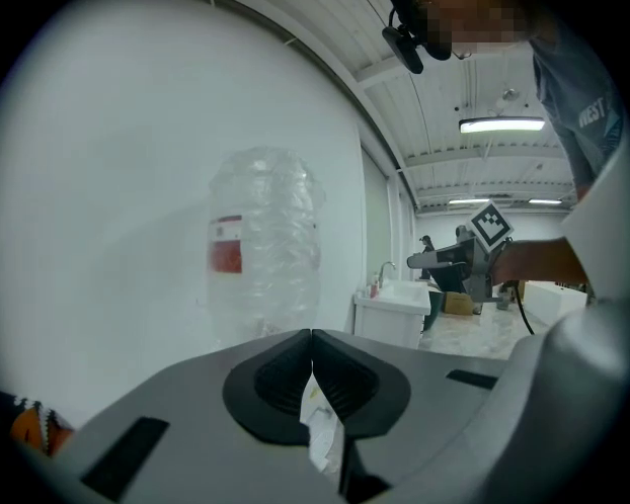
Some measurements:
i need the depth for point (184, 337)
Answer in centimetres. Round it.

31 centimetres

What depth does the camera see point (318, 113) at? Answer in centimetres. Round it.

81 centimetres

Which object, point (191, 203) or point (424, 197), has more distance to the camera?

point (424, 197)

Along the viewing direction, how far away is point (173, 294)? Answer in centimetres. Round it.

31 centimetres

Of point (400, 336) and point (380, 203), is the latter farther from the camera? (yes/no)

yes

